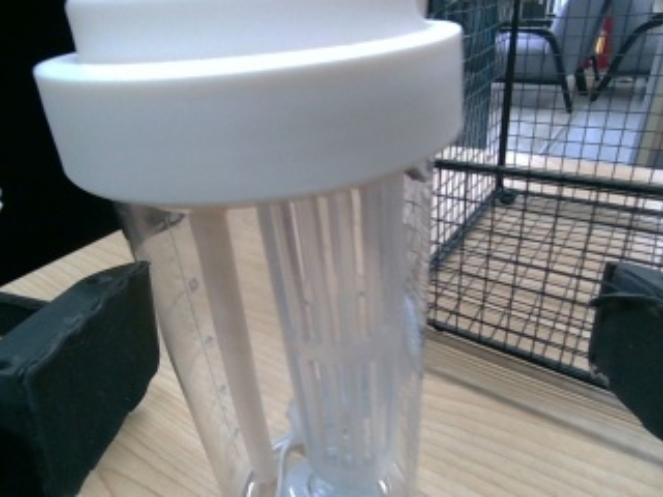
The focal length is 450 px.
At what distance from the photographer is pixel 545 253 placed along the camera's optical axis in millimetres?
311

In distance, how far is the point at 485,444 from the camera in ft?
0.62

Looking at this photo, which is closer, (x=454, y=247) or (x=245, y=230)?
(x=245, y=230)

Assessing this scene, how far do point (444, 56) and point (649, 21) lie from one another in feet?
12.10

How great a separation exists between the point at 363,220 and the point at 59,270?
35.9 centimetres

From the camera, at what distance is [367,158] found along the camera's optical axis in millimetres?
70

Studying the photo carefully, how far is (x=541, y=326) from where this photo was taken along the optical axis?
24.9 centimetres

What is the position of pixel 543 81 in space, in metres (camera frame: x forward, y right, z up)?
(2.976, 1.415, 1.112)

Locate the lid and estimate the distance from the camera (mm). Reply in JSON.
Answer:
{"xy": [249, 94], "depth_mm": 61}

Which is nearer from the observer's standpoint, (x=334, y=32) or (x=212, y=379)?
(x=334, y=32)

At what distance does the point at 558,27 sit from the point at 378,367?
3489 mm

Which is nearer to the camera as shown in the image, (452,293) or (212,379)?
(212,379)

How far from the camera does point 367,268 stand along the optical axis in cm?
8.4

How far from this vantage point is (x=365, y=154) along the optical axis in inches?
2.74

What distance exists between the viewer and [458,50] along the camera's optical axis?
3.24 inches

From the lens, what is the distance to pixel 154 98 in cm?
6.2

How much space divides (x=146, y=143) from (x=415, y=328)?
6.9 centimetres

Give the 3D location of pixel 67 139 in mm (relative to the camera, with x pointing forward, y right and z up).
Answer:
(74, -44, 18)
